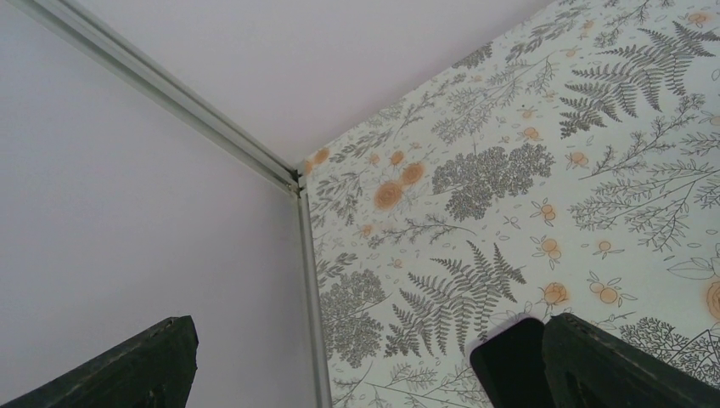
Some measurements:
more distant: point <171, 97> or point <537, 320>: point <171, 97>
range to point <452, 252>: 38.3 centimetres
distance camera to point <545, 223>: 34.5 centimetres
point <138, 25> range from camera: 41.3 centimetres
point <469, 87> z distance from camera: 47.5 centimetres
